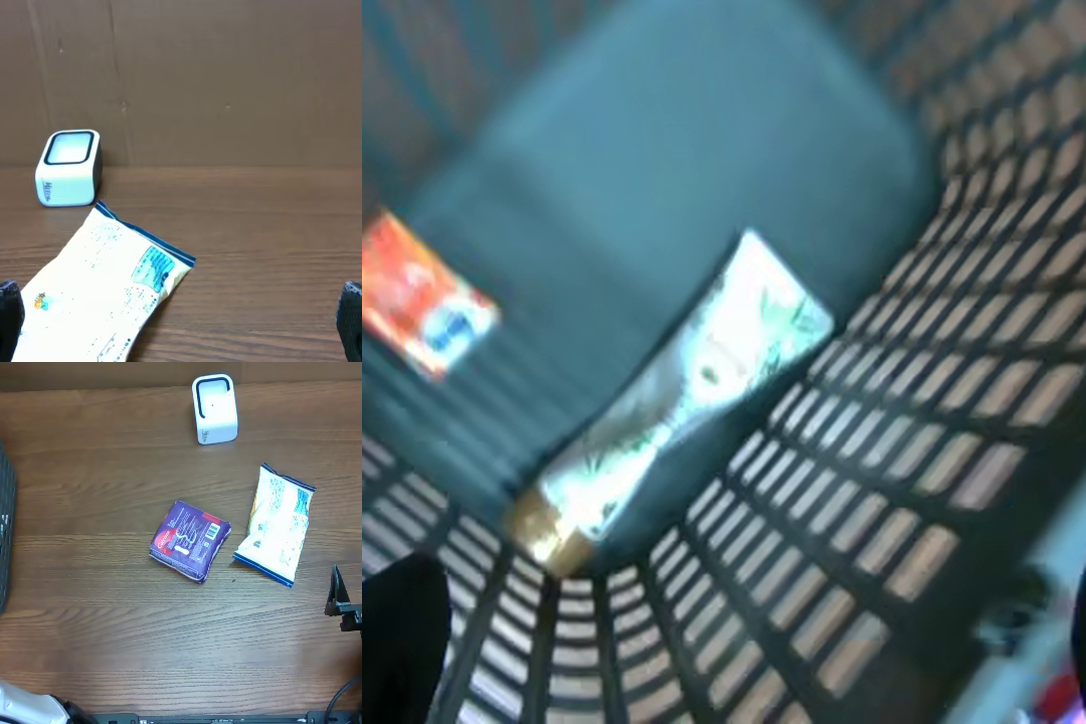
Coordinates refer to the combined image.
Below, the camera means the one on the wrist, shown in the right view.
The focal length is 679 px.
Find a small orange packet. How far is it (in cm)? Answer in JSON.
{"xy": [404, 294], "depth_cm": 33.6}
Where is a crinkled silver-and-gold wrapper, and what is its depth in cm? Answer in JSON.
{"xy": [674, 399], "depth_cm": 35.7}
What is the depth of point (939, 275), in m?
0.372
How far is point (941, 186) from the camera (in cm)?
43.7
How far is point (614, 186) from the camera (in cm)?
39.5
